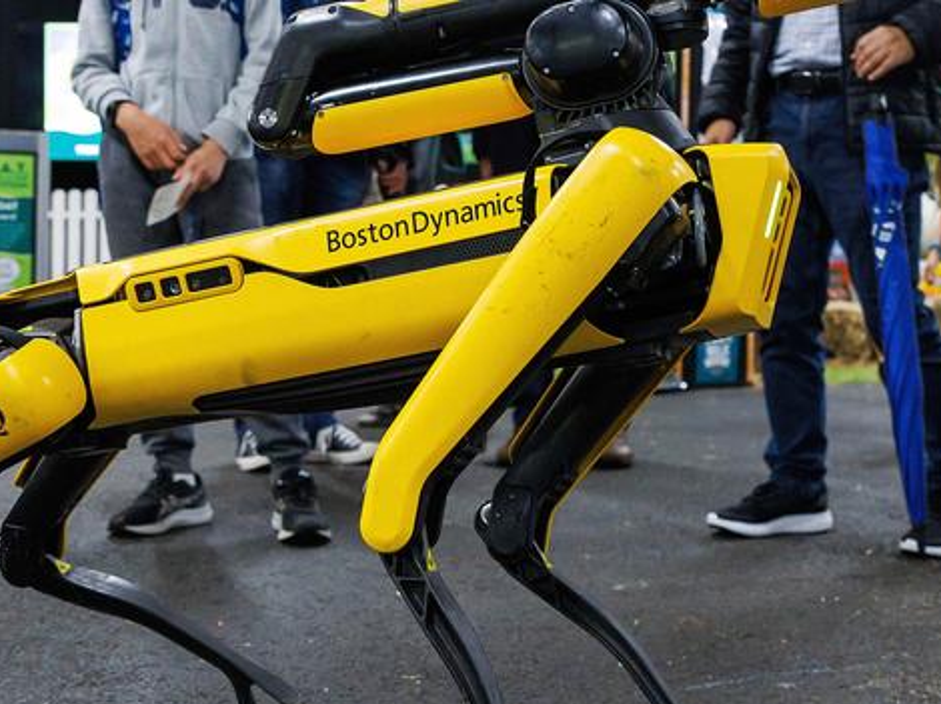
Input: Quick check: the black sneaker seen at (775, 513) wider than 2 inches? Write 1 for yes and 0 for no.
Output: 1
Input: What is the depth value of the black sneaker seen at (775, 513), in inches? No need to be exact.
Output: about 193 inches
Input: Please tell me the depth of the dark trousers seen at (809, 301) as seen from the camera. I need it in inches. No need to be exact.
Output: about 188 inches
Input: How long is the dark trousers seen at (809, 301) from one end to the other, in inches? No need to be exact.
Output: about 36 inches
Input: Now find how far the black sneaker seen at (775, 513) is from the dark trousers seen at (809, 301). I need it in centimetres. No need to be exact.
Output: about 49 centimetres
